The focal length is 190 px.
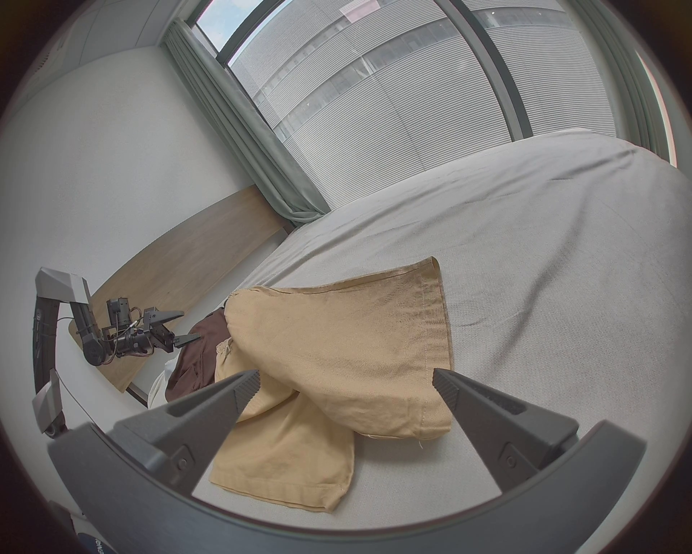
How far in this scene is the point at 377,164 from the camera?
106.3 cm

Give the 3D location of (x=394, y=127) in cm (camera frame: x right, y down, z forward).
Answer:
(28.6, -87.5, 88.9)

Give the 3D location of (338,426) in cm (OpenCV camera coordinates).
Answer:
(-0.6, 13.9, 14.6)

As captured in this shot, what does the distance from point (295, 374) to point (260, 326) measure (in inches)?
6.07

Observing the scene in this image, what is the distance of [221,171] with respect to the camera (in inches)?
41.40

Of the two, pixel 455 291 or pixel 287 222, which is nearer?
pixel 455 291

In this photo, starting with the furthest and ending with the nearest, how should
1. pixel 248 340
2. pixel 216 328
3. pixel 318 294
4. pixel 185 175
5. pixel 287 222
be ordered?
pixel 287 222 > pixel 185 175 > pixel 216 328 > pixel 318 294 > pixel 248 340

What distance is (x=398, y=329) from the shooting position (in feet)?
0.68

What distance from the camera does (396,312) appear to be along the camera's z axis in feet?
0.76

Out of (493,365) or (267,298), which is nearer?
(493,365)

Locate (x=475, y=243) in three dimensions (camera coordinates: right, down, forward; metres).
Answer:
(0.196, -0.051, 0.245)

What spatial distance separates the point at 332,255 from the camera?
0.52 metres

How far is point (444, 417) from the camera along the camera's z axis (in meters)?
0.10

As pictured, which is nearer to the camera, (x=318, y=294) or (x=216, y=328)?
(x=318, y=294)

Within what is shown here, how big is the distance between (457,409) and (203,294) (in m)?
1.10

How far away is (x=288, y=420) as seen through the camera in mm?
174

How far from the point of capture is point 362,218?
67.2cm

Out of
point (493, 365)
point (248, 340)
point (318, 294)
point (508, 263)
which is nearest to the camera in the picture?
point (493, 365)

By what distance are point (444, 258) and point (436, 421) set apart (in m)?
0.22

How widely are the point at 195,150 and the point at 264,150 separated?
0.50 meters

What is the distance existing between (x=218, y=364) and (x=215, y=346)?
0.10 m

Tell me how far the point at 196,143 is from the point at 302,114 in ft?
2.55

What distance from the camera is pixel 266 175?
1134 millimetres
